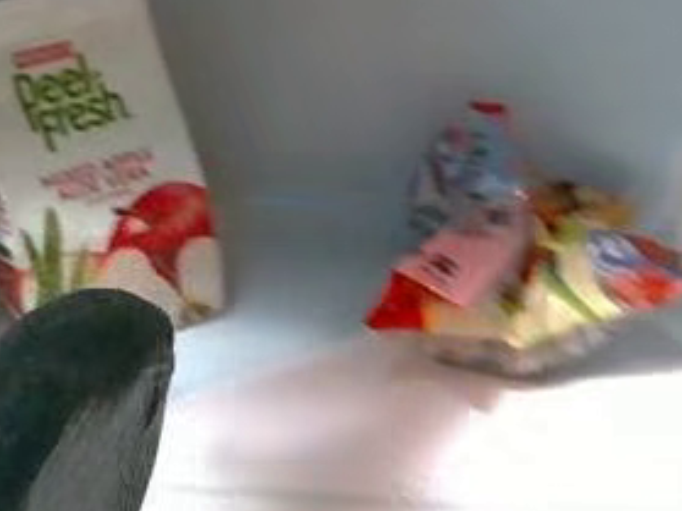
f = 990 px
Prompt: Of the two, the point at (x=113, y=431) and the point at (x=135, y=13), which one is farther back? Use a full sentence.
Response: Between the point at (x=113, y=431) and the point at (x=135, y=13), the greater distance from the camera belongs to the point at (x=135, y=13).

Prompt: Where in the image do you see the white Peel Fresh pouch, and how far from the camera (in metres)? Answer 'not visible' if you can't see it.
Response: (x=77, y=147), 0.314 meters

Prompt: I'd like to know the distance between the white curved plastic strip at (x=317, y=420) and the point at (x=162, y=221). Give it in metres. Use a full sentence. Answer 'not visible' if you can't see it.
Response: not visible

